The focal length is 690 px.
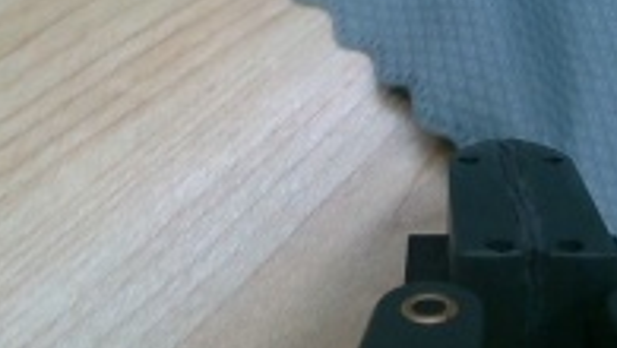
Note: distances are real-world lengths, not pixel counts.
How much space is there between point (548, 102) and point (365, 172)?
0.034 metres

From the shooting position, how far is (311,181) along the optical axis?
119 millimetres

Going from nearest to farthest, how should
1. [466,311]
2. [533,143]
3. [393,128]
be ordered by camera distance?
[466,311] → [533,143] → [393,128]

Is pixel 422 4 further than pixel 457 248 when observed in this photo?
Yes

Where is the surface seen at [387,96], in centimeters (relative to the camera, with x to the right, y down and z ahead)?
(1.4, -1.4, 12.3)

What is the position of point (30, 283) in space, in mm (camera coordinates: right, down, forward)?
(-44, 18, 121)

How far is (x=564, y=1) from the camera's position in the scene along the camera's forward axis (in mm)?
123

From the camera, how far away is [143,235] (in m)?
0.121

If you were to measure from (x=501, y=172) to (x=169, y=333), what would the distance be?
0.059m

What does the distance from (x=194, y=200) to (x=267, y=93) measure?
0.076 feet

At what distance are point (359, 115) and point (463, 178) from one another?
0.036 metres

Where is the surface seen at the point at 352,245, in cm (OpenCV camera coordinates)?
(0.8, 1.2, 11.4)

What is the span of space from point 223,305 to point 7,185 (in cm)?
4.4

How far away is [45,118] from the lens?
5.19 inches

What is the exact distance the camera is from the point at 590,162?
9.6 centimetres

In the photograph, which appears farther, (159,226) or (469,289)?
(159,226)

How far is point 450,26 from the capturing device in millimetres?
125

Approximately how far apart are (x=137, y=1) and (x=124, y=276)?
0.176 ft

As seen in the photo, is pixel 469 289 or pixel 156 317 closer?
pixel 469 289

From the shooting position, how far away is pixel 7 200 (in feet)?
0.417

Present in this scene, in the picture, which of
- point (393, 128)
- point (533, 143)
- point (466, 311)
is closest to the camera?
point (466, 311)

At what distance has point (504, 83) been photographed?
0.102 m

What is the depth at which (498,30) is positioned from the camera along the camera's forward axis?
0.404 feet
